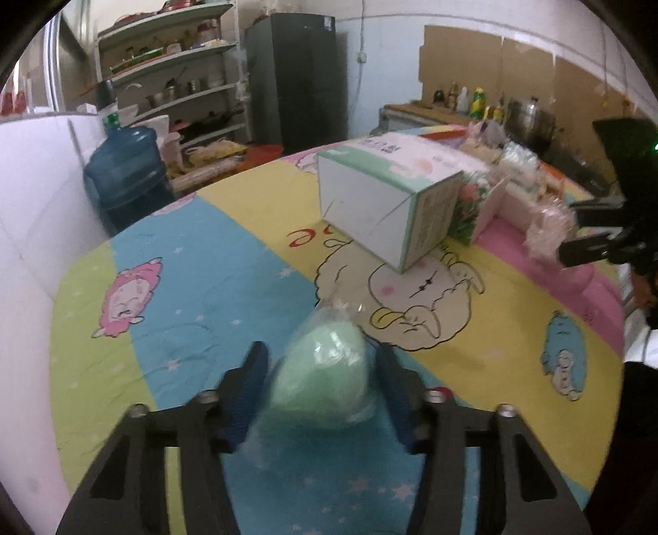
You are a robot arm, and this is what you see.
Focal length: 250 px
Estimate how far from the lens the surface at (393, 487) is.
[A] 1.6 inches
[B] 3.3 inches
B
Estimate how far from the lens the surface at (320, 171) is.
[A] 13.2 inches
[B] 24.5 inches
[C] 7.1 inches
C
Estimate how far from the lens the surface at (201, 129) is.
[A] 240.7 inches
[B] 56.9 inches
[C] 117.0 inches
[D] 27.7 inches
B
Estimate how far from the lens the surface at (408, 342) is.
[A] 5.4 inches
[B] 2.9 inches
A
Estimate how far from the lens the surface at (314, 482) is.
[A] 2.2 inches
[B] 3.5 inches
B
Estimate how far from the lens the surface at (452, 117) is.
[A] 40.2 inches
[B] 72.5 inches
A
